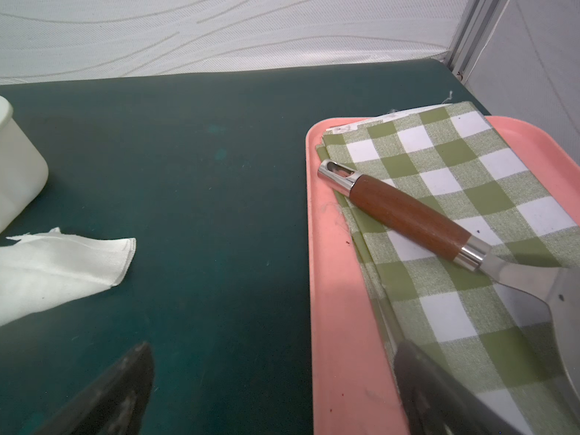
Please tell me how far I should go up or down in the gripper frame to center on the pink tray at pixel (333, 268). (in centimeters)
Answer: For the arm to point straight at the pink tray at pixel (333, 268), its up/down shift in the gripper's frame is 2.2 cm down.
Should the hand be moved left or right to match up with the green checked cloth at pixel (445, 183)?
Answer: For alignment with the green checked cloth at pixel (445, 183), the direction of travel is right.
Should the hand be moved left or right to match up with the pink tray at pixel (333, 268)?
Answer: For alignment with the pink tray at pixel (333, 268), the direction of travel is right.
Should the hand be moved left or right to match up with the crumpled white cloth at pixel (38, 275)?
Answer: For alignment with the crumpled white cloth at pixel (38, 275), the direction of travel is left.
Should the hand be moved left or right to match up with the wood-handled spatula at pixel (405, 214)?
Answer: For alignment with the wood-handled spatula at pixel (405, 214), the direction of travel is right.
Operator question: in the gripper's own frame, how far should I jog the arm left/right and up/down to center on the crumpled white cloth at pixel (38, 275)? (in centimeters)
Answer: The sideways and vertical offset from the gripper's axis to the crumpled white cloth at pixel (38, 275) is 15.8 cm left and 2.1 cm down.
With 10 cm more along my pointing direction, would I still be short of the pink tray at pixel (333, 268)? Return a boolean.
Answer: false
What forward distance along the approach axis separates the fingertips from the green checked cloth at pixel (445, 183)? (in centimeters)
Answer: In the gripper's forward direction, the gap from the tips to the green checked cloth at pixel (445, 183) measures 14.2 cm.
